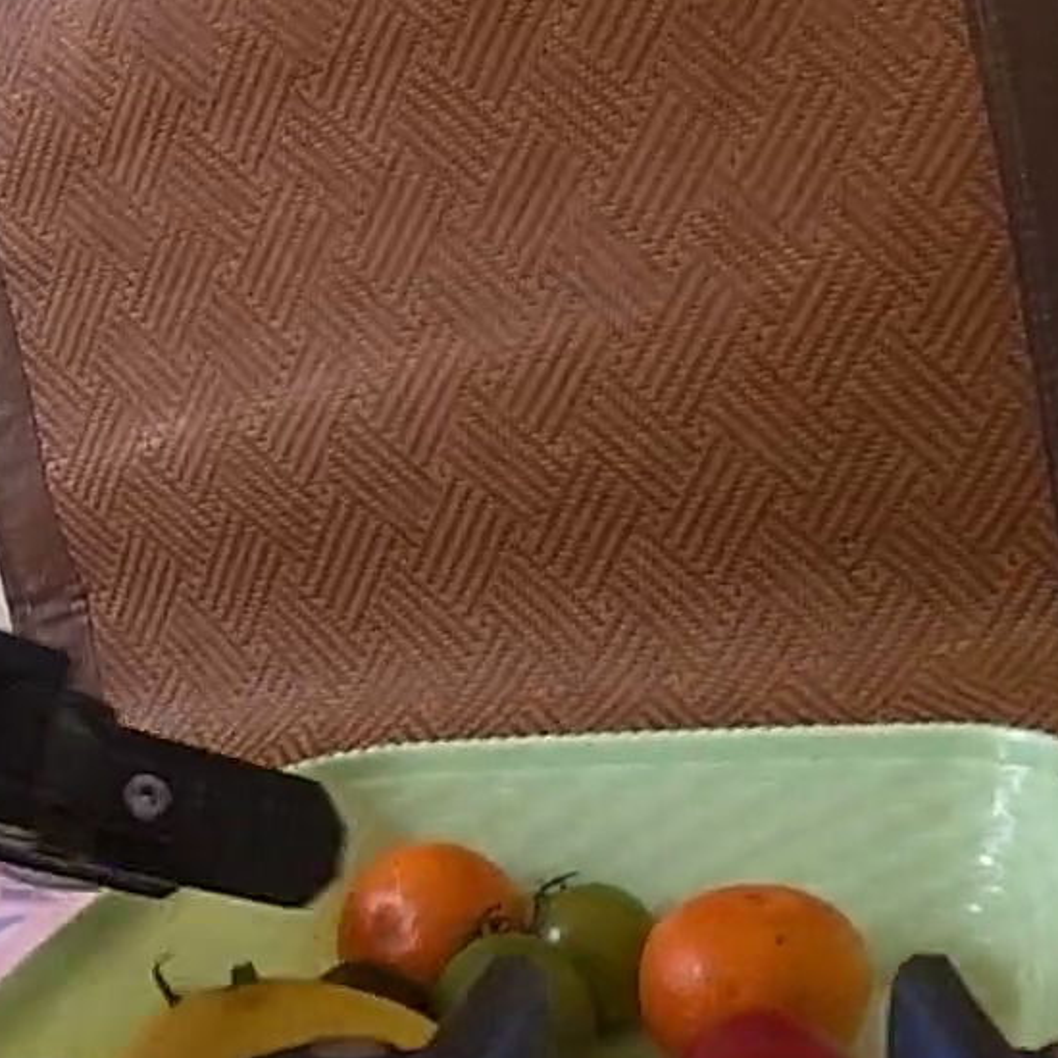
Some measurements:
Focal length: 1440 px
the small orange fruit near (418, 905) width (real) (metres): 0.035
further back: the green basket near (995, 853) or the large yellow fruit near (216, 1016): green basket
depth to the small orange fruit near (418, 905) (metres): 0.268
